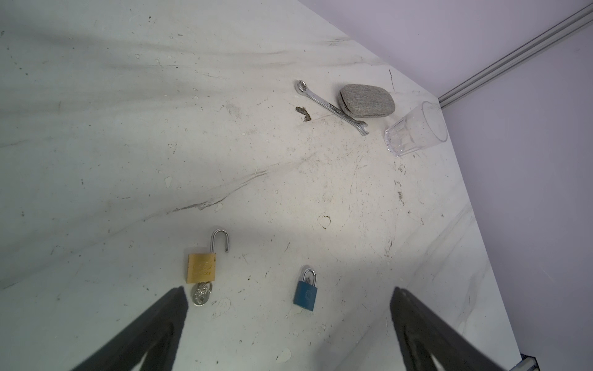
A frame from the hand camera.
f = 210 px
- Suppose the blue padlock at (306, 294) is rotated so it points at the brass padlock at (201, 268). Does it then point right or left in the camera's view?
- Left
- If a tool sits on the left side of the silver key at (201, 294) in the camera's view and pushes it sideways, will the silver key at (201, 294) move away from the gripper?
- No
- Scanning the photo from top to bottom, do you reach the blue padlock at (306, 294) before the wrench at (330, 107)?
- No
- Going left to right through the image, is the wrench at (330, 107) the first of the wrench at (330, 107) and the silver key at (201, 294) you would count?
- No
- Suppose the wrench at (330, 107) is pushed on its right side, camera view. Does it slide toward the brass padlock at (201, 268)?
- Yes
